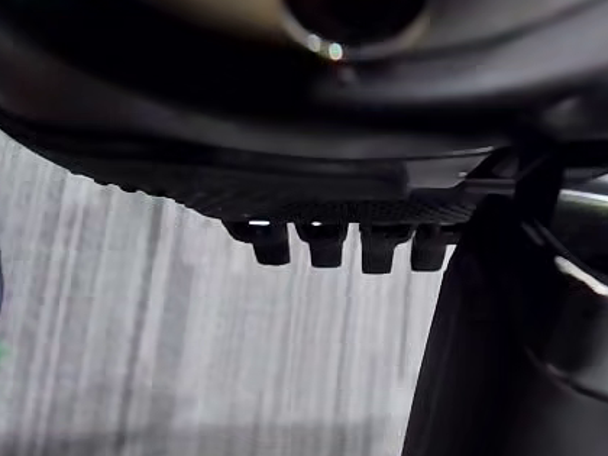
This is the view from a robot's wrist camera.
1. How far does the point at column 135, row 290 lie from the point of view of this shot?
[a] 314 millimeters [b] 590 millimeters
b
2. How far does the point at column 364, row 388 lie from the point of view of this shot?
[a] 199 millimeters [b] 725 millimeters [c] 380 millimeters [d] 1386 millimeters
b
3. How far does the point at column 216, row 436 lie from the point of view of this shot?
[a] 148 millimeters [b] 300 millimeters [c] 611 millimeters [d] 1245 millimeters
c
4. How far does the point at column 0, row 261 lie from the point of view of this shot?
[a] 248 millimeters [b] 537 millimeters [c] 2524 millimeters [d] 1165 millimeters
b
5. How far does the point at column 283, row 377 lie from the point of view of this shot?
[a] 662 millimeters [b] 1403 millimeters [c] 313 millimeters [d] 148 millimeters
a
6. How far does the point at column 167, row 421 lie from the point of view of this shot?
[a] 309 millimeters [b] 162 millimeters [c] 1120 millimeters [d] 588 millimeters
d
